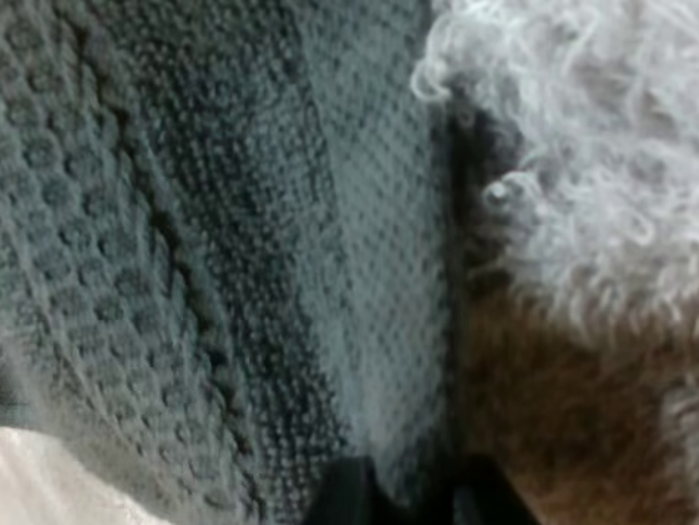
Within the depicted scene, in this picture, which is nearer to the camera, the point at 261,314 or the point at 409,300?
the point at 409,300

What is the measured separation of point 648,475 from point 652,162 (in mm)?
37

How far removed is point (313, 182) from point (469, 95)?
31mm

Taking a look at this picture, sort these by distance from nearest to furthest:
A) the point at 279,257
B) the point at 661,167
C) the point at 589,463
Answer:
the point at 661,167 < the point at 589,463 < the point at 279,257

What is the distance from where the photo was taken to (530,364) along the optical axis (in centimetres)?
10.9

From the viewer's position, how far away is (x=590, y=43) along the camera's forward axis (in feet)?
0.29

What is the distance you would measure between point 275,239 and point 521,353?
0.143ft

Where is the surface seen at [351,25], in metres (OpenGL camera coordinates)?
(0.000, 0.028, -0.109)

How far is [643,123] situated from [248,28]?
0.06m

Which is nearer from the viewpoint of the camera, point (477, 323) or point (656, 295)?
point (656, 295)

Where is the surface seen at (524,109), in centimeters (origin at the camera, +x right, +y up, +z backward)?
(1.9, 1.6, -9.6)

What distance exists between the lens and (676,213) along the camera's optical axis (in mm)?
87

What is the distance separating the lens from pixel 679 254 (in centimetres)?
8.8

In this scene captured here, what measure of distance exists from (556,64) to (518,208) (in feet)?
0.06

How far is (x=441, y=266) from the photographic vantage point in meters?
0.11

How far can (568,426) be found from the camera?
0.355 ft

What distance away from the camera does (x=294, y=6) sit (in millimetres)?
116

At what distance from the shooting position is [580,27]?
8.8cm

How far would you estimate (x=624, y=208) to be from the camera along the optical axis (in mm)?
91

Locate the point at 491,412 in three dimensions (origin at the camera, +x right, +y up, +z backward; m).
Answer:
(0.019, -0.020, -0.118)

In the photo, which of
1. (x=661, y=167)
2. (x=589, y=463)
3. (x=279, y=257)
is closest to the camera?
(x=661, y=167)

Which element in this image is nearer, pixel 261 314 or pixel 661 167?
pixel 661 167
